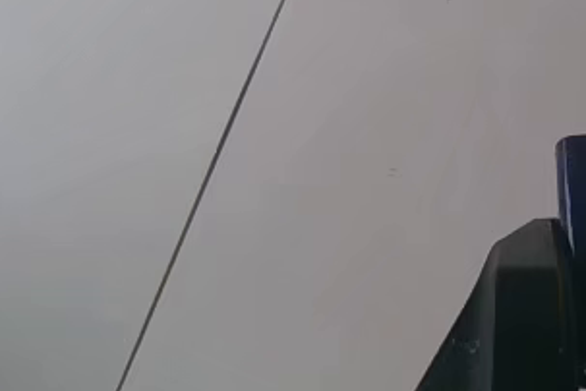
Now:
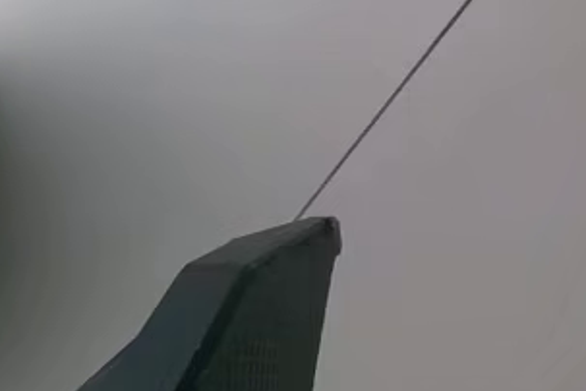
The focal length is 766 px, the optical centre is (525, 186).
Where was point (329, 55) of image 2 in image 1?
[99, 195]
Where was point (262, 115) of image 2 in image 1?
[37, 288]
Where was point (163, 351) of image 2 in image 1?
on the gripper
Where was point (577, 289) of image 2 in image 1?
hidden
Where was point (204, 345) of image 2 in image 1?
on the gripper
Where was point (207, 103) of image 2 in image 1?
out of view
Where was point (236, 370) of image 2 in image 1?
on the gripper
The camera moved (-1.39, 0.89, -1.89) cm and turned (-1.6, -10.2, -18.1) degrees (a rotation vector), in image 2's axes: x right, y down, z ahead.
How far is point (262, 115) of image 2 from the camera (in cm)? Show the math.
Same point in image 1: (37, 288)
Lens distortion: too large to triangulate
Depth by eye ≈ 27.7 cm
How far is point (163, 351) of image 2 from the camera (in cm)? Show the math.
Same point in image 1: it moves with the camera, so can't triangulate
Depth by eye ≈ 6.5 cm
